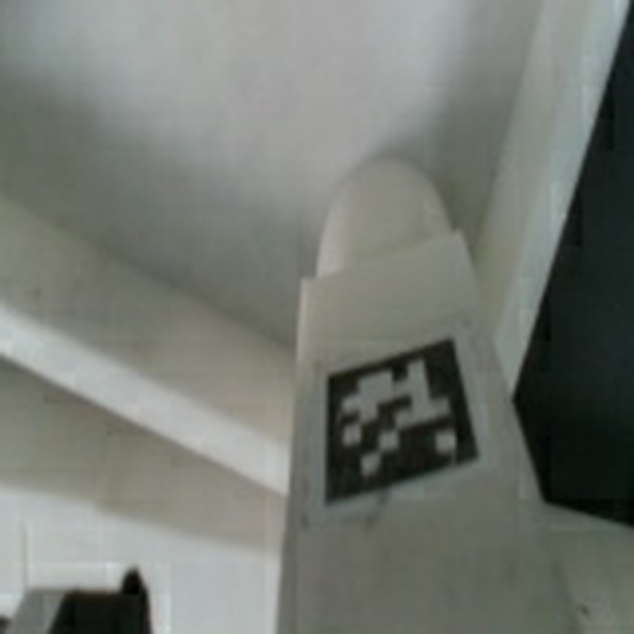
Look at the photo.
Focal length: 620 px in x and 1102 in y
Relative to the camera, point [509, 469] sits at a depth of 2.9 in.
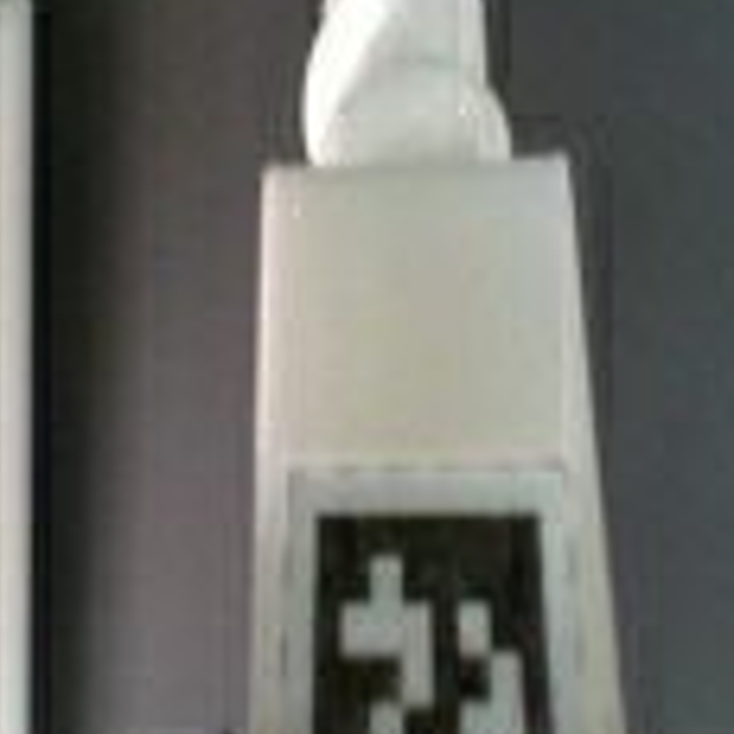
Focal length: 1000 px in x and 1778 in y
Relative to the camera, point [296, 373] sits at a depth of 3.6 in.
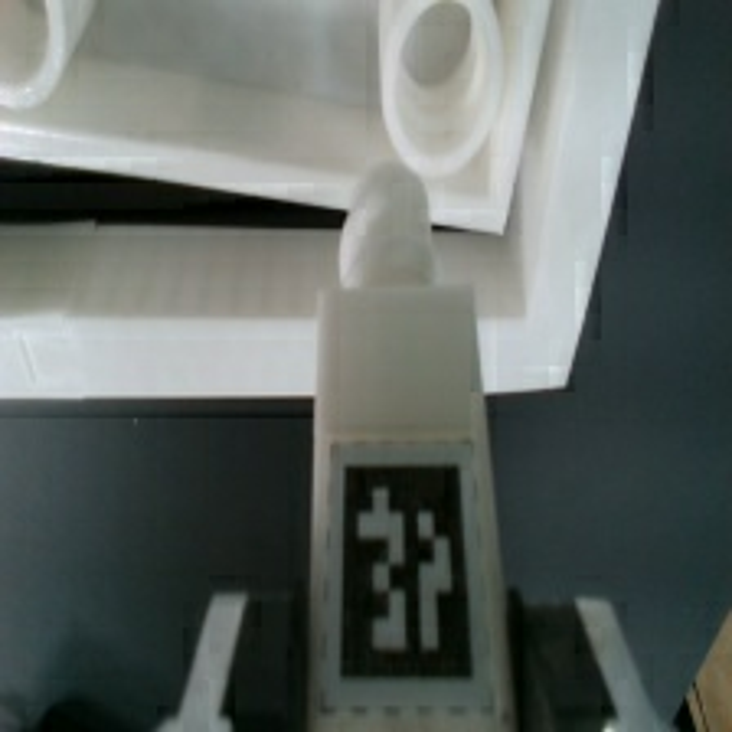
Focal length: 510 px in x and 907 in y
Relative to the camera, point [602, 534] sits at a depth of 10.8 in.
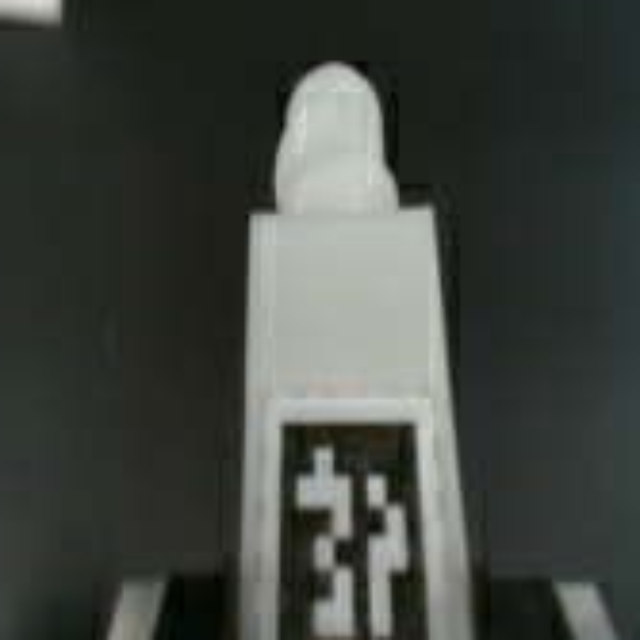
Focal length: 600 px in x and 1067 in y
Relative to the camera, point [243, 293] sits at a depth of 6.6 in.
